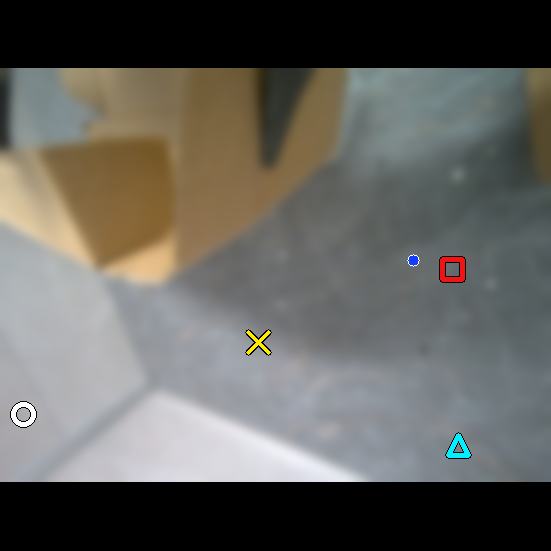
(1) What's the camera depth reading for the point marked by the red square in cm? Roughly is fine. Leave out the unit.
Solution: 17
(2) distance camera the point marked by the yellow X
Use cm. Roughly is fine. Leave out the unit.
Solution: 29
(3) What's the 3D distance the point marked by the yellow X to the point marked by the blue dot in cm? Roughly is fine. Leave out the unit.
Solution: 19
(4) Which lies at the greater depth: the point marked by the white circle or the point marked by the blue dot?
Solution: point marked by the white circle
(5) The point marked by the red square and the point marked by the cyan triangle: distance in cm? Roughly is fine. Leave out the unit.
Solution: 15
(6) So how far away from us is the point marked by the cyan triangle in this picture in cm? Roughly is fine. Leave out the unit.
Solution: 20
